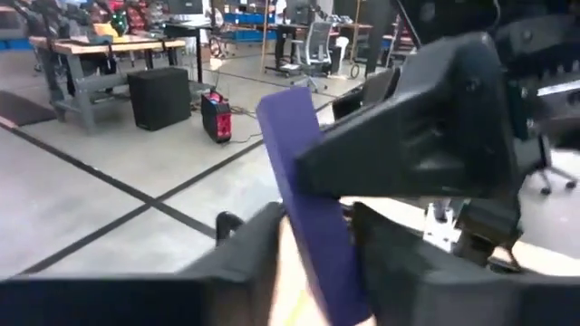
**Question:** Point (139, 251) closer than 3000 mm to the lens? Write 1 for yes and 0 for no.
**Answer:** 1

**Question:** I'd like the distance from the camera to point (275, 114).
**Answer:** The camera is 9.1 cm from point (275, 114).

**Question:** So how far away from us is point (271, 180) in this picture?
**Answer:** The depth is 245.7 cm.

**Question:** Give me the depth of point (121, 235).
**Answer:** 175.9 cm.

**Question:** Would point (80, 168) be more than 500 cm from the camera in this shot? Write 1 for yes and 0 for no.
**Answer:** 0

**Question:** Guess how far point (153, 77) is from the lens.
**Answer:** Approximately 293.4 cm.

